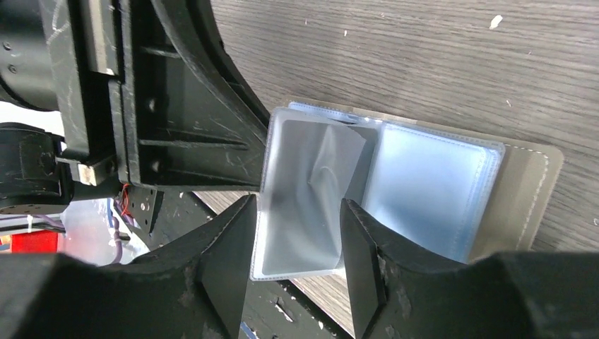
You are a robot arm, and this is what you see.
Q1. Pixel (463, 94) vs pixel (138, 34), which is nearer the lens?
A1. pixel (138, 34)

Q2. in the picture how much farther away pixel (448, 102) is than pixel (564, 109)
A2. ~1.1 inches

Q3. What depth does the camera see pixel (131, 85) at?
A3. ~4.8 inches

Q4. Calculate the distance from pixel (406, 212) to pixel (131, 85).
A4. ~5.2 inches

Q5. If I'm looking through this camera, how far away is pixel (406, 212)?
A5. ~5.7 inches

